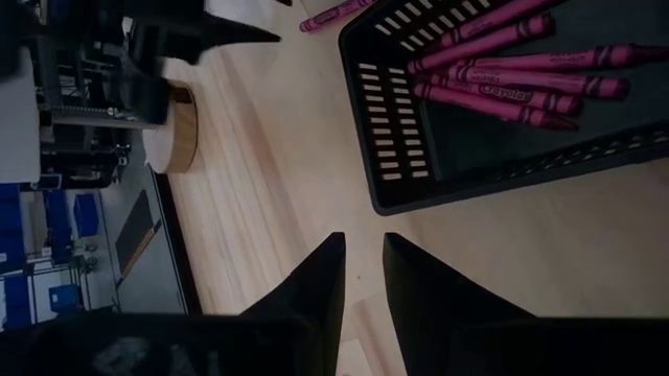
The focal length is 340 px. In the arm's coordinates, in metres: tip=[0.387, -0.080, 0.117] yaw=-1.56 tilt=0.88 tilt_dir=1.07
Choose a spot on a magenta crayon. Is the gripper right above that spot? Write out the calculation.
Magenta crayon: pixel (535, 27)
Spot straight below the gripper: (506, 230)
Gap right in the image ~ 0.022 m
Gap up in the image ~ 0.104 m
Image right, in the arm's axes = (cos(yaw), sin(yaw)) = (cos(-1.56), sin(-1.56)) = (0.011, -1.000)
Image up, in the arm's axes = (-sin(yaw), cos(yaw)) = (1.000, 0.011)
Move = gap right * image right + gap up * image up = 0.022 * (0.011, -1.000) + 0.104 * (1.000, 0.011) = (0.104, -0.021) m
Goal = tip + move = (0.387, -0.080) + (0.104, -0.021) = (0.491, -0.101) m
Distance to move = sqrt(0.104**2 + (-0.021)**2) = 0.106 m
Lined up (within 0.02 m)? 0.106 >= 0.02, so no
